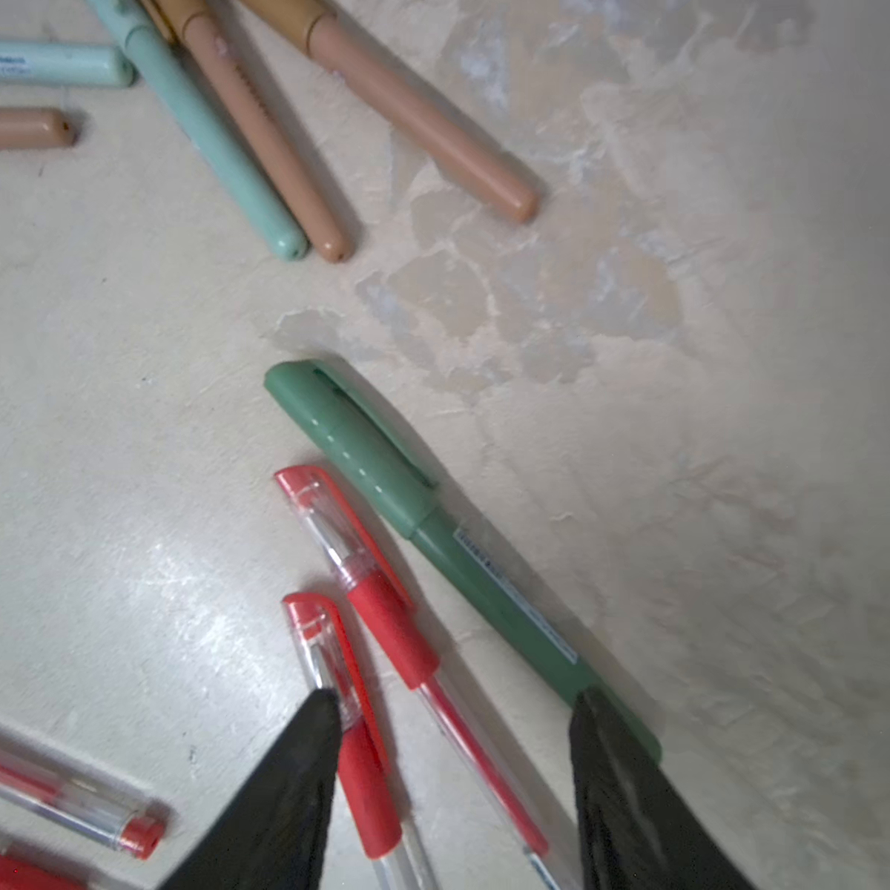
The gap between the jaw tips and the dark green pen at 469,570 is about 4 centimeters.
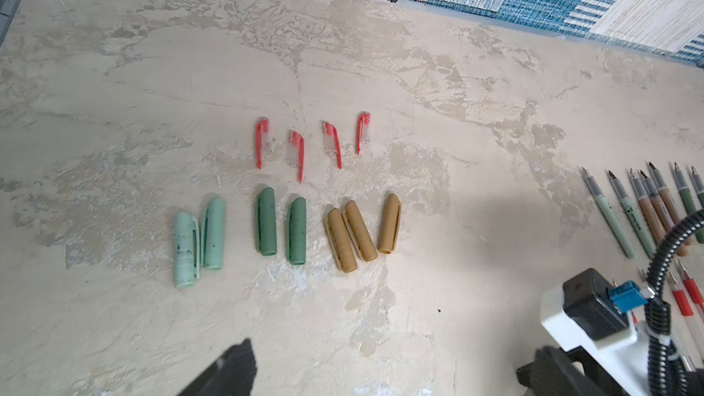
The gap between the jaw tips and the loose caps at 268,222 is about 22 centimeters.
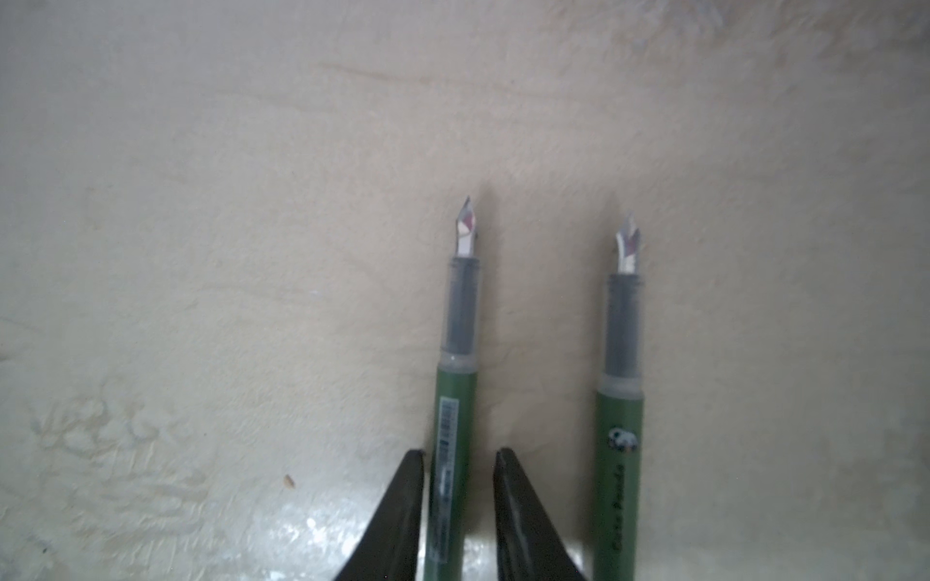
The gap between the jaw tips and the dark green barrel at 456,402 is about 2 centimeters.
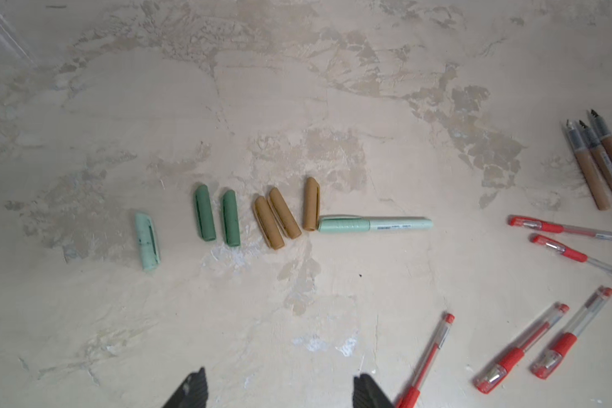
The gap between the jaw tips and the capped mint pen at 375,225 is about 25 centimeters.
